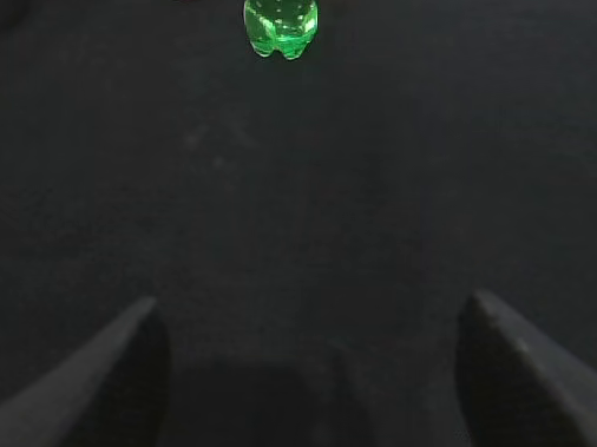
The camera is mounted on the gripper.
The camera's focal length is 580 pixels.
The point at <128, 291> vs the point at <538, 420>: how much deeper into the scene is the first?
A: 213 millimeters
B: 137 millimeters
A
Say which is nearer to the lens: the point at <581, 407> or the point at <279, 424>.
A: the point at <279, 424>
B: the point at <581, 407>
B
What's the z-distance of the point at <551, 440> from the camera?
A: 224 millimeters
B: 77 millimeters
C: 131 millimeters
B
How far away does the point at <233, 40> sit from the point where this was shot?
A: 245 millimeters
B: 401 millimeters
B
